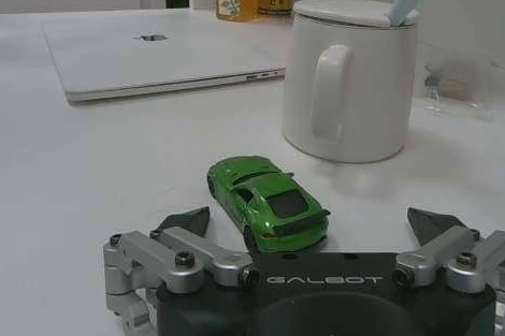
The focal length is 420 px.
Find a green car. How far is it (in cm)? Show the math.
Location: (278, 218)
Edge pixels: (235, 224), (295, 182)
Size in pixels = sqrt((295 - 235)^2 + (224 - 182)^2) = 73 px
True size: about 3.5 cm
Depth = focal length * true size / size in pixels = 420 * 3.5 / 73 = 20.1 cm
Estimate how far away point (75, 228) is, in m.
0.20
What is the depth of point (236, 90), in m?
0.39
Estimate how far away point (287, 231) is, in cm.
18.7
